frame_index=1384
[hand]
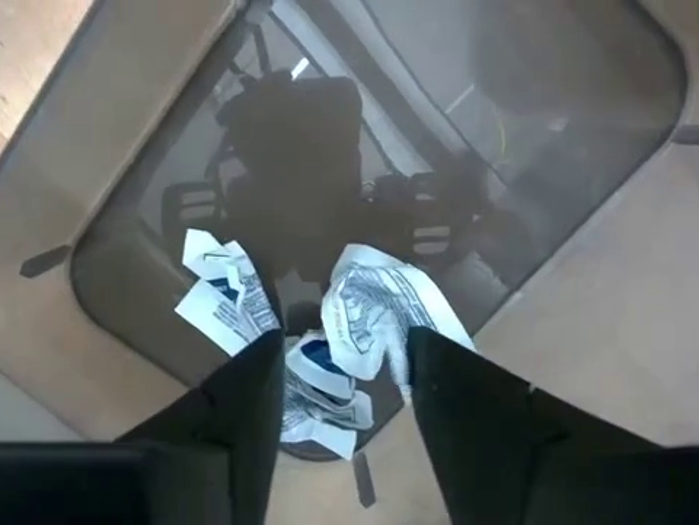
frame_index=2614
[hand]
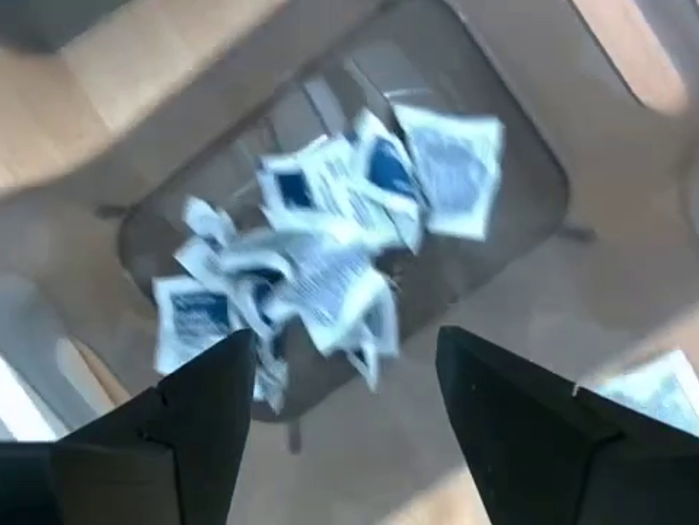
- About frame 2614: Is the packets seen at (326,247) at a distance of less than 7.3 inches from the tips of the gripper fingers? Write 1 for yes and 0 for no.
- 1
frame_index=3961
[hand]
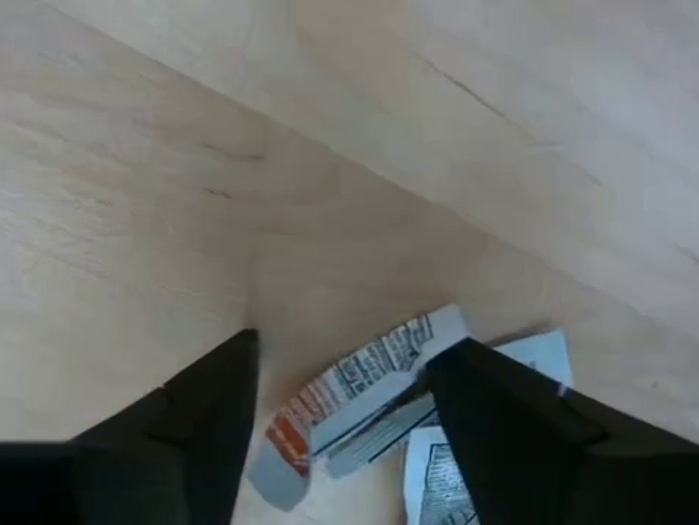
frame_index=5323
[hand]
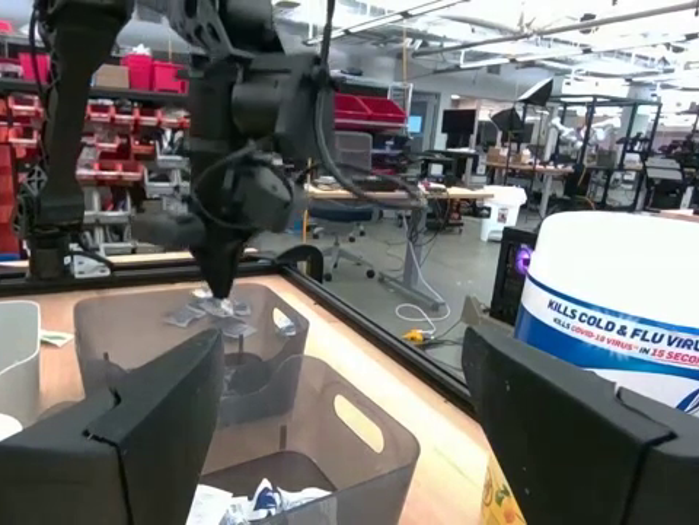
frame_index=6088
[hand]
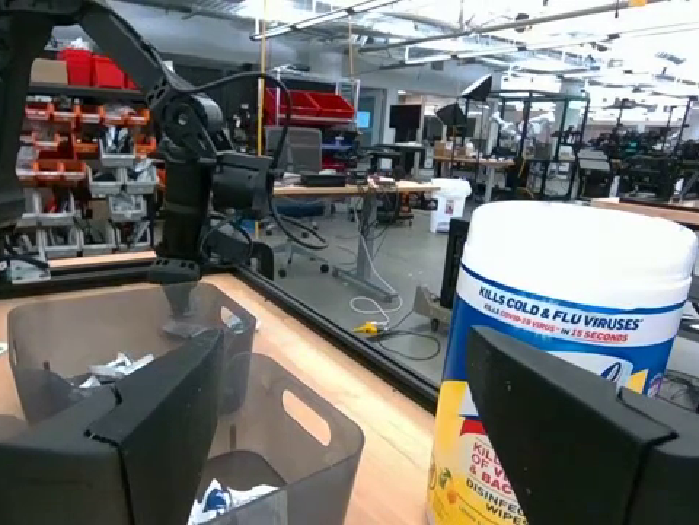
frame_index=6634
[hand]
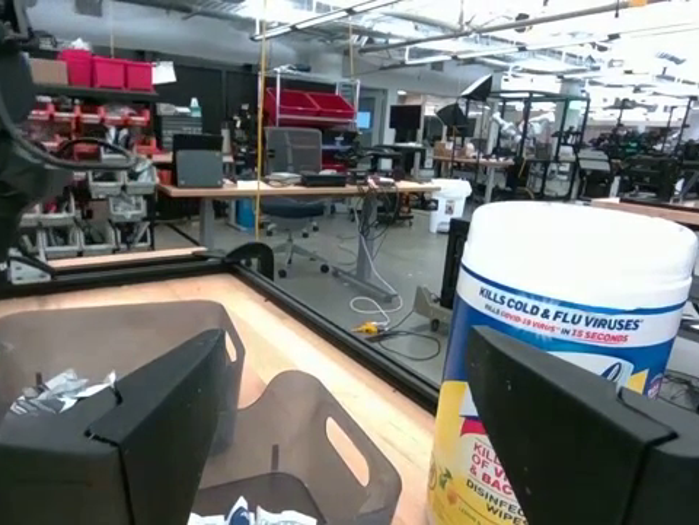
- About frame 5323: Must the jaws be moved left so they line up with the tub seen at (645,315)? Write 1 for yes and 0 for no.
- 0
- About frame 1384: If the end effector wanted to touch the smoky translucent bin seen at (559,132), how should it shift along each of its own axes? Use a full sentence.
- The smoky translucent bin seen at (559,132) is 2.6 inches to the right, 1.7 inches up and 1.9 inches forward.
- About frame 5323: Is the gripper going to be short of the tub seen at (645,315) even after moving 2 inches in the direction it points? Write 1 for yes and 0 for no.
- 1
